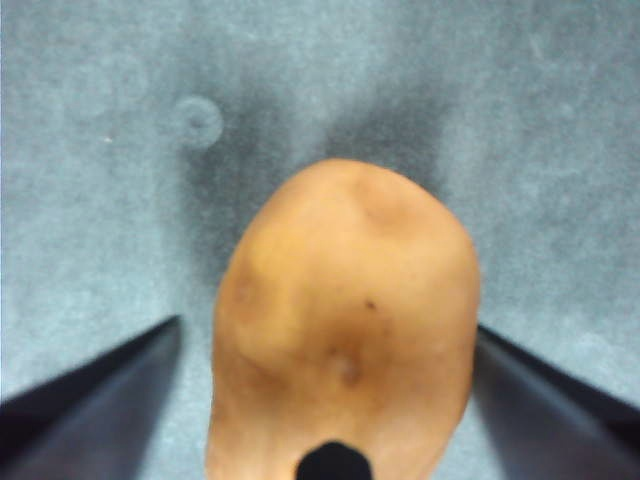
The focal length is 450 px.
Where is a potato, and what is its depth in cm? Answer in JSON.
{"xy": [350, 290], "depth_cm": 9.2}
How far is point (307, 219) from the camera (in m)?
0.099
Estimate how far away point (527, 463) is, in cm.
9.8
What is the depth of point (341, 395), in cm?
9.0
